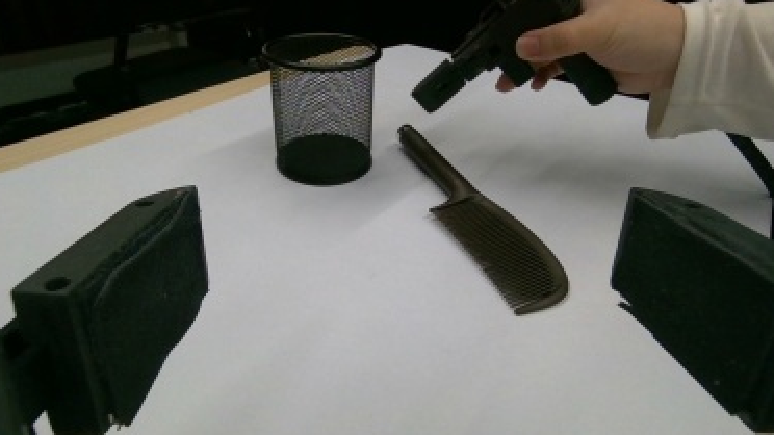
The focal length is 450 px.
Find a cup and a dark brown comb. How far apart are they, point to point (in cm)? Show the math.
Cup: at (315, 150), depth ≈ 35.0 cm
Dark brown comb: at (510, 252), depth ≈ 29.9 cm
Offset across the image ≈ 15.5 cm
Depth offset = 35.0 - 29.9 = 5.1 cm
Distance = sqrt(offset across the image^2 + depth offset^2) = sqrt(15.5^2 + 5.1^2) = 16.3 cm
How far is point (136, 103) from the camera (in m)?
1.006
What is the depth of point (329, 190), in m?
0.363
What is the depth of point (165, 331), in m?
0.077
